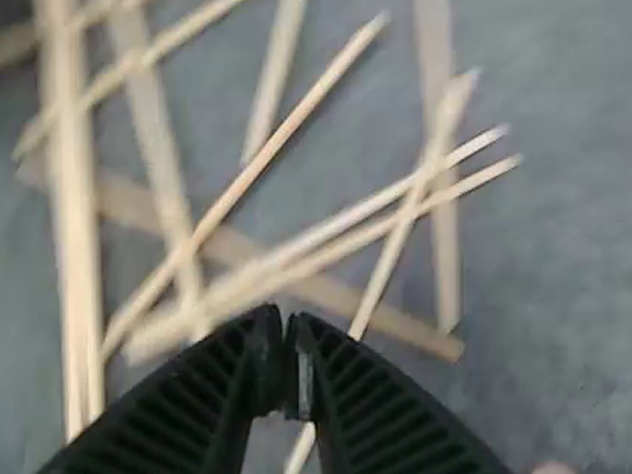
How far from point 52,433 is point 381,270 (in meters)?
0.14

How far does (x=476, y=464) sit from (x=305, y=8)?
0.779 ft

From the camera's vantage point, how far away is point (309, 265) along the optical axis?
0.918 ft

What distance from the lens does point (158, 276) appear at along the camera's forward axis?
26.0 centimetres

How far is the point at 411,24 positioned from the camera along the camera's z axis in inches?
12.17

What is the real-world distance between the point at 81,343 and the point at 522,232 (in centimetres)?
19.7

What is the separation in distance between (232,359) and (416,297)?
185 millimetres

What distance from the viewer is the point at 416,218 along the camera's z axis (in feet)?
0.98

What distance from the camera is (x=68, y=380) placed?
0.812ft

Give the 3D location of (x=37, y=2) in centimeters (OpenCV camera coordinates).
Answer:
(-10.5, -8.8, 25.8)

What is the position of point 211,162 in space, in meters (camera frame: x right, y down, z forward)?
(-0.041, -0.029, 0.272)

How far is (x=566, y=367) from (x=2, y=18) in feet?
0.92

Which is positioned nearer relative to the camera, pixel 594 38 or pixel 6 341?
pixel 6 341

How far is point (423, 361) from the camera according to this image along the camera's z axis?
29.6 cm

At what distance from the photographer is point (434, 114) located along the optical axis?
12.11 inches

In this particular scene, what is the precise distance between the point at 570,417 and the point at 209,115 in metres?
0.21

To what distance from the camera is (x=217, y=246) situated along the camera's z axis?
0.880 ft

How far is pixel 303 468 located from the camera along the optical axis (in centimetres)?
27.3

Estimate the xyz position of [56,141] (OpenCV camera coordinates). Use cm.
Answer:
(-9.5, -3.5, 25.2)
